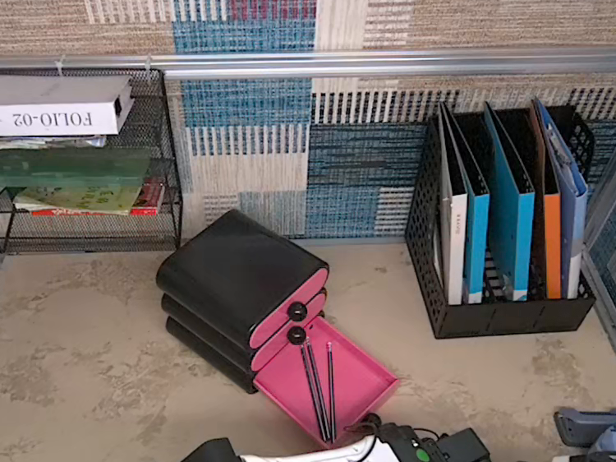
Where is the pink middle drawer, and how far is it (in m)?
(276, 342), 0.948 m
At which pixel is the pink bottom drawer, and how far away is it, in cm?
(361, 380), 101.9 cm
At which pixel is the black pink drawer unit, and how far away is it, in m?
(259, 320), 0.885 m
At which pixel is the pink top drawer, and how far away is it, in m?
(296, 300), 0.924 m
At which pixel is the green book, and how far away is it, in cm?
(13, 171), 100.0 cm
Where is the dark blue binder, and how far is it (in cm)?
(569, 177), 90.0 cm
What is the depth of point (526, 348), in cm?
106.5
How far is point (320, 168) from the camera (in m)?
1.15
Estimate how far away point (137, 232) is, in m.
1.25
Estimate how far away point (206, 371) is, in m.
1.04
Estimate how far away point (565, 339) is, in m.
1.08
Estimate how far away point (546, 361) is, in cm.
105.9
